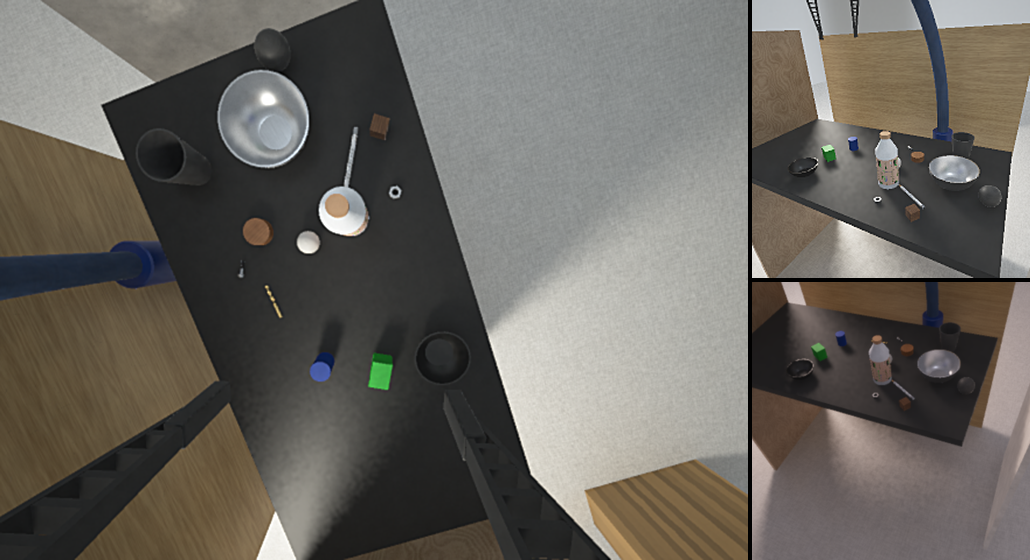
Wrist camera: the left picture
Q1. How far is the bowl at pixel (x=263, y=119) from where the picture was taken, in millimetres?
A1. The camera is 519 millimetres from the bowl at pixel (x=263, y=119).

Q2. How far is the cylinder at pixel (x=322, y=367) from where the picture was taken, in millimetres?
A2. The camera is 527 millimetres from the cylinder at pixel (x=322, y=367).

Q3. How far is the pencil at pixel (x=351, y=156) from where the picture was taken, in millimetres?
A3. The camera is 520 millimetres from the pencil at pixel (x=351, y=156).

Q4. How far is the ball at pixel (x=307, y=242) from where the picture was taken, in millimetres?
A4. The camera is 509 millimetres from the ball at pixel (x=307, y=242).

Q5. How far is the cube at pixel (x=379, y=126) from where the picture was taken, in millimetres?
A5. The camera is 494 millimetres from the cube at pixel (x=379, y=126).

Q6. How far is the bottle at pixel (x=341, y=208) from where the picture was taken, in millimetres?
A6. The camera is 368 millimetres from the bottle at pixel (x=341, y=208).

